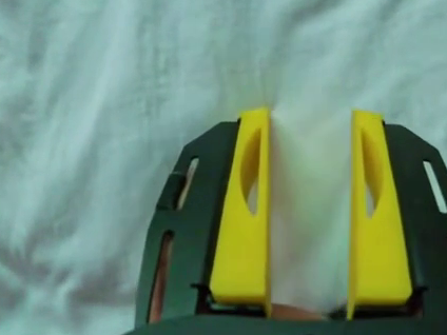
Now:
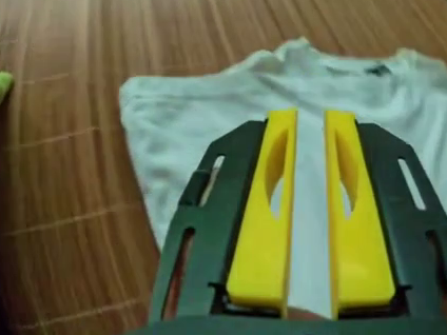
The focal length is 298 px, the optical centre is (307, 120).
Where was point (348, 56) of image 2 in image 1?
out of view
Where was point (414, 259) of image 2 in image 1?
on the gripper
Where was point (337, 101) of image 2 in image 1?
out of view
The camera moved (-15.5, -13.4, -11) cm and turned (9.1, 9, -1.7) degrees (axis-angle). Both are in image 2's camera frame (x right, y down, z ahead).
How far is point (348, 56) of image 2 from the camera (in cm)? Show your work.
Match in image 1: out of view, so can't triangulate
Estimated depth ≈ 47.5 cm
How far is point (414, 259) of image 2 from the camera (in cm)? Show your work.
Match in image 1: it moves with the camera, so can't triangulate
Estimated depth ≈ 6.8 cm
